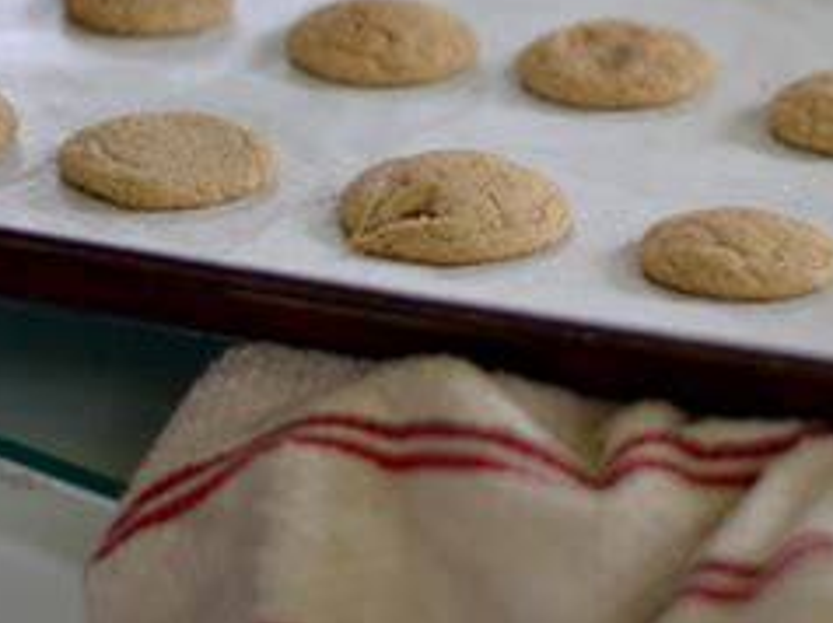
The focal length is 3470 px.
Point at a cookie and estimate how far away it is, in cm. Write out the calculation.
Position in the image: (453, 211)
Endpoints: (341, 208), (568, 211)
Apparent size = sqrt((568 - 341)**2 + (211 - 208)**2) = 227 px
Physical size ~ 6.6 cm
Distance from the camera = focal length * physical size / apparent size = 3470 * 6.6 / 227 = 100.9 cm
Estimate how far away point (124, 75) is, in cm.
113.0
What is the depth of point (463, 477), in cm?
87.4
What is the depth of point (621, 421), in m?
0.887
